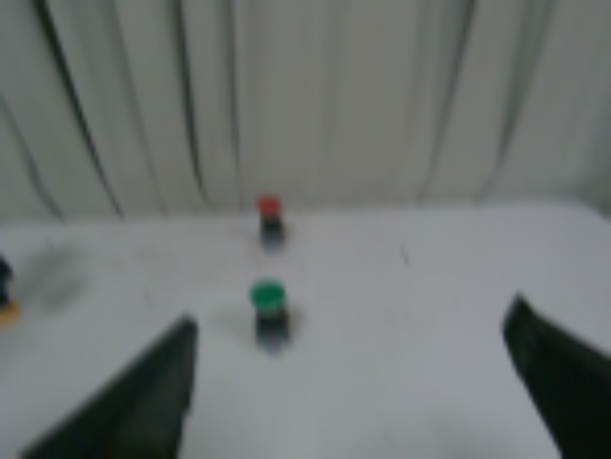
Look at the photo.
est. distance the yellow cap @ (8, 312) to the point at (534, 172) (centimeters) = 85.0
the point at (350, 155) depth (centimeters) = 64.3
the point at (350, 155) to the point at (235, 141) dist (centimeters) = 19.2
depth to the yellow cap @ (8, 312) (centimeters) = 48.8
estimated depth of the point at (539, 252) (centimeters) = 58.2
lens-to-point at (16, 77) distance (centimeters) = 55.0
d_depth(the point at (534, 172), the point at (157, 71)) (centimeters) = 13.4
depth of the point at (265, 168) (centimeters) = 64.9
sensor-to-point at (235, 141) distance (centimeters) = 62.1
